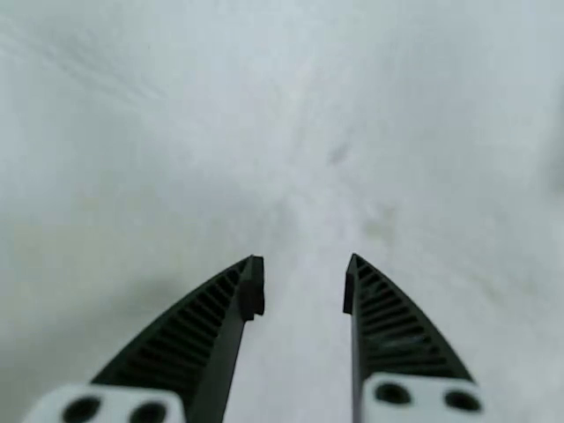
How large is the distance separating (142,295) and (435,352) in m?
0.11

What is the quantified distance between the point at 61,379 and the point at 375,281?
0.379 ft

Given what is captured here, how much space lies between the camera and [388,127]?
174mm

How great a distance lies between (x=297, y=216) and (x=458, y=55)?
109 millimetres

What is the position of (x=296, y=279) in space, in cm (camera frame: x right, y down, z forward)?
(0.6, 2.7, 15.6)

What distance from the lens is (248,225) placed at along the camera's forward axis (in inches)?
6.27

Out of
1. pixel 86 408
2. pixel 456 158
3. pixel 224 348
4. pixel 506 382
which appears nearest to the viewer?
pixel 86 408

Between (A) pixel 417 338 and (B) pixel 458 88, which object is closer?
(A) pixel 417 338

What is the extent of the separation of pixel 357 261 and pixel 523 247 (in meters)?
0.09

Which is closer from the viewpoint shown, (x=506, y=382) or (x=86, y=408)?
(x=86, y=408)

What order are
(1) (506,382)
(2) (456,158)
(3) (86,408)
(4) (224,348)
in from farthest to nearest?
(2) (456,158) > (1) (506,382) > (4) (224,348) > (3) (86,408)

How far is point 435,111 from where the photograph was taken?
0.583 ft

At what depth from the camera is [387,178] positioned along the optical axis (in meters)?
0.17

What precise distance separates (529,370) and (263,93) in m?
0.15

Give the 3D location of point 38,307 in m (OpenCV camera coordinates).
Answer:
(-0.089, 0.036, 0.146)

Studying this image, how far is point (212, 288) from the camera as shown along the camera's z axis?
0.380 ft

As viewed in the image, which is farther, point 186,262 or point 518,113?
point 518,113

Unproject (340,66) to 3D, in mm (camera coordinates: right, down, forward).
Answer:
(26, -65, 179)

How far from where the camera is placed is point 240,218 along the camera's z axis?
0.16 metres

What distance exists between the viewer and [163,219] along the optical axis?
0.516 ft

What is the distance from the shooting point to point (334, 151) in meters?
0.17

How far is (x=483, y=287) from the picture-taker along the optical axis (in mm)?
161

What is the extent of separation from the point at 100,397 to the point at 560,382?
167 mm
